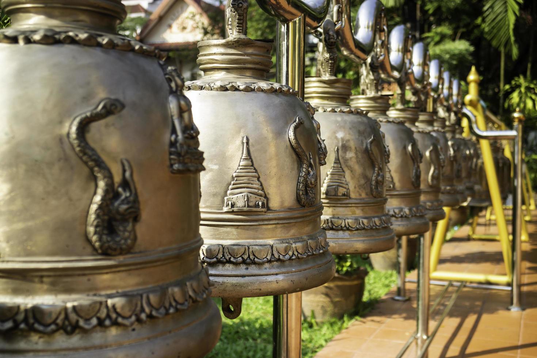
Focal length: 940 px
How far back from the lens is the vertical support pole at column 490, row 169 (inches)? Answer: 183.8 inches
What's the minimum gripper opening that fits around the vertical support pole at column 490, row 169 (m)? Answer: 0.049 meters
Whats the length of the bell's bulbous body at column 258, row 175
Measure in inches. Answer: 21.5 inches
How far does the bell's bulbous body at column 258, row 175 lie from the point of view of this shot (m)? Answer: 1.968 meters
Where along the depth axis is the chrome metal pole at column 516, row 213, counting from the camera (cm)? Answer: 446.1 centimeters
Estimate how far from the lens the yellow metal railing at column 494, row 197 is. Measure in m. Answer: 4.770 meters
